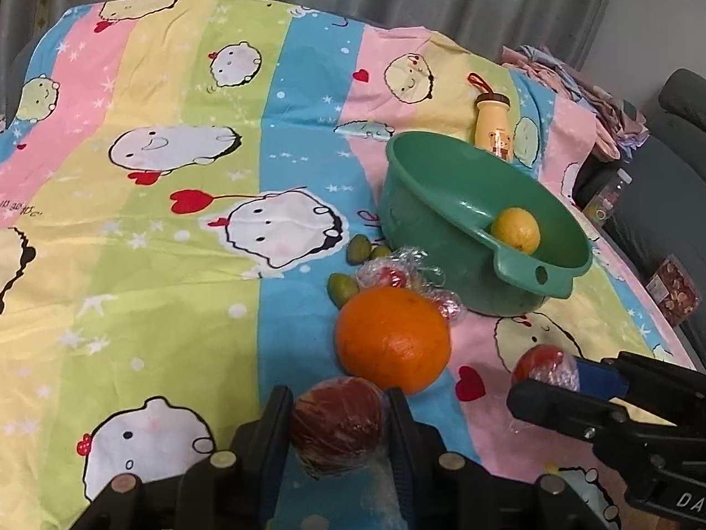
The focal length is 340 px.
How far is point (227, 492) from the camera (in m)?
0.070
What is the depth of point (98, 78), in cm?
31.4
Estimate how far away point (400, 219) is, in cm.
24.3
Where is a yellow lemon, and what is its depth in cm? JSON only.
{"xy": [514, 227], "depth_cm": 29.9}
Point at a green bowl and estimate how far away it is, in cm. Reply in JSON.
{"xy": [446, 190], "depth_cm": 34.7}
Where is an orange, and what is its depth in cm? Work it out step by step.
Pixel: (391, 335)
Edges: (339, 312), (446, 363)
Span in pixels = √((446 - 339)² + (363 - 312)²) = 119 px
Real span ≈ 6.3 cm
Depth = focal length · real span / span in pixels = 340 · 6.3 / 119 = 18.0 cm
